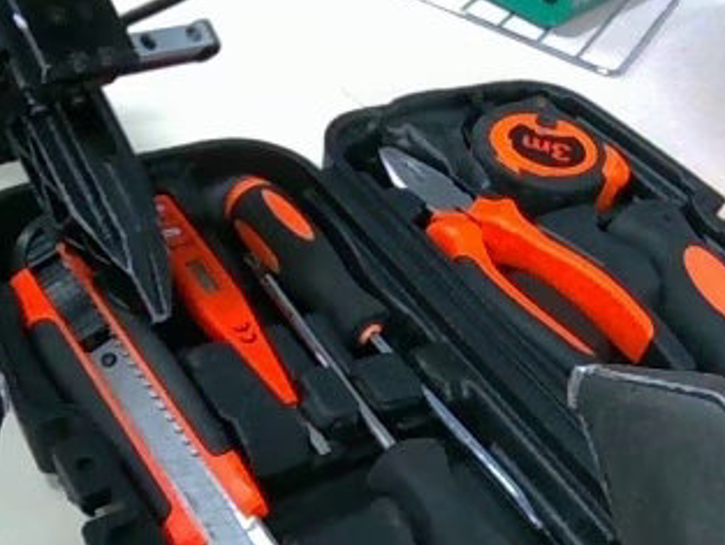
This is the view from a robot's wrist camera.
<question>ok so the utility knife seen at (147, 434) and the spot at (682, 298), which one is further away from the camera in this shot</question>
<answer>The spot at (682, 298).</answer>
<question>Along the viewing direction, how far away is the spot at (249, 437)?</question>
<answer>About 0.258 metres.</answer>
